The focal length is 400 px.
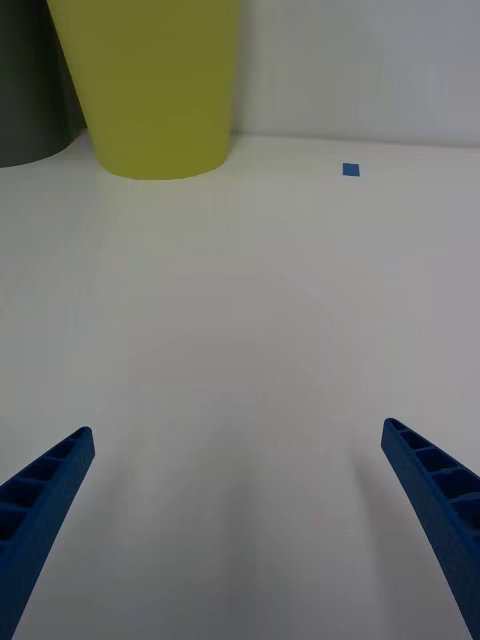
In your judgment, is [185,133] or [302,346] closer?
[302,346]

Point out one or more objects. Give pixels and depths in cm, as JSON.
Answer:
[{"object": "light green bin", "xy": [150, 86], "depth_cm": 36.1}, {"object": "gray bin", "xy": [30, 86], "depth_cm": 41.9}]

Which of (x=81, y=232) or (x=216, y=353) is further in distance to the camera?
(x=81, y=232)

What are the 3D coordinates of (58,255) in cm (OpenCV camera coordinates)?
(-14.3, -5.4, 31.5)

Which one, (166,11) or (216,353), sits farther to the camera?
(166,11)

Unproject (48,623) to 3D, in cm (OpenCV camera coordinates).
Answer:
(-6.7, 10.7, 13.8)

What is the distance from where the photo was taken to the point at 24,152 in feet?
1.48

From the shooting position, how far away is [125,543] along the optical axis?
15.8cm

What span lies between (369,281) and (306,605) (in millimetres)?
216

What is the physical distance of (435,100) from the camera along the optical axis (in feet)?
1.63

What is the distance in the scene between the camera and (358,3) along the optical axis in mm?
439

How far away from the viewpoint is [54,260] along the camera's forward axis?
308mm

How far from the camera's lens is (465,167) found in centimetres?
47.4

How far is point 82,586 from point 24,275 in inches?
8.79

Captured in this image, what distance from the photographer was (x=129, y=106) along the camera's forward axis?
372 mm

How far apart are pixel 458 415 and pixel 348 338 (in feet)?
0.24

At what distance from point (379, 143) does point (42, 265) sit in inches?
18.27

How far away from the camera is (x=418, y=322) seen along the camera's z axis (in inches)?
10.27
